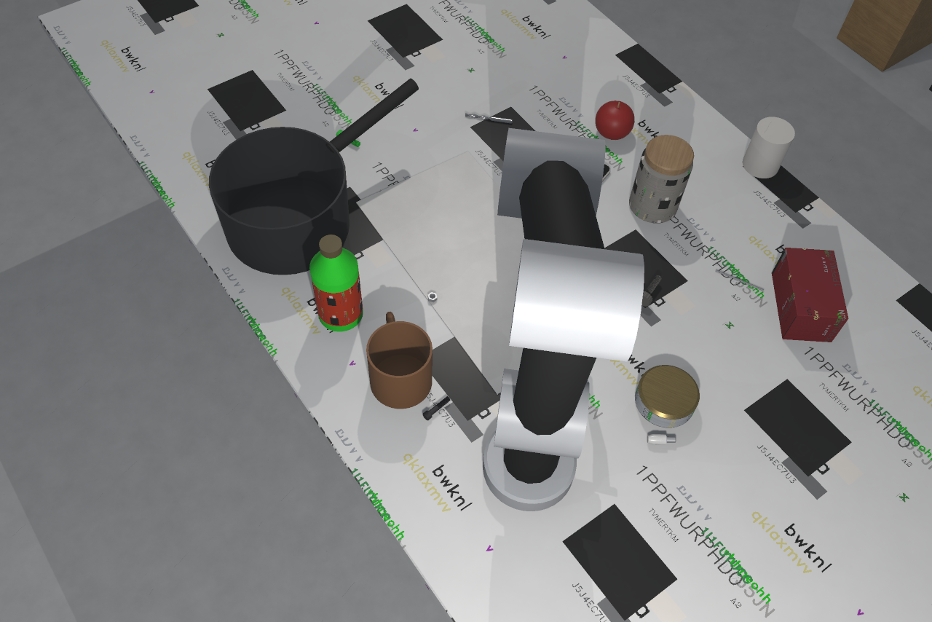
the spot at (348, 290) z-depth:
4.1 feet
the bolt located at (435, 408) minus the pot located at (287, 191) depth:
-0.7 feet
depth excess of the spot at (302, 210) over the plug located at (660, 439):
0.7 feet
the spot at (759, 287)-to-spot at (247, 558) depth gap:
1.7 feet
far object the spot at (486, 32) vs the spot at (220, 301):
the spot at (220, 301)
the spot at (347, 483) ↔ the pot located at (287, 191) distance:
2.6 feet
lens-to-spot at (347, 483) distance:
6.5 feet
